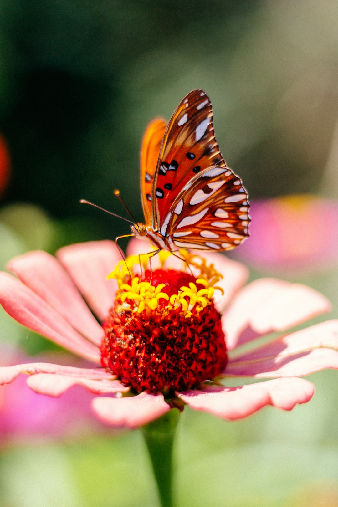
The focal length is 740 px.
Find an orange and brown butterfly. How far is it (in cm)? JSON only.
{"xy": [189, 184], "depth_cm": 19.7}
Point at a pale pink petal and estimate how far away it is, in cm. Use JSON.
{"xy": [250, 397], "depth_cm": 15.6}
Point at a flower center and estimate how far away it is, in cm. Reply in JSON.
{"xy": [163, 330], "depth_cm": 18.4}
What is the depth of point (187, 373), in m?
0.18
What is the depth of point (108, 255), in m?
0.23
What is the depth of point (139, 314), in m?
0.19
